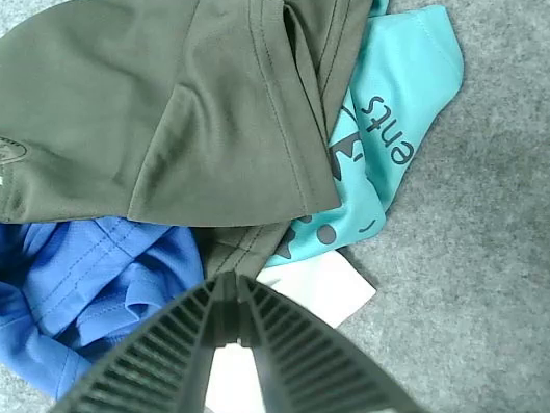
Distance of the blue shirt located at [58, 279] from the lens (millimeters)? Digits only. 225
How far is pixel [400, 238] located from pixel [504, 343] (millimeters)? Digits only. 79
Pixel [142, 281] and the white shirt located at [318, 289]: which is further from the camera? white shirt located at [318, 289]
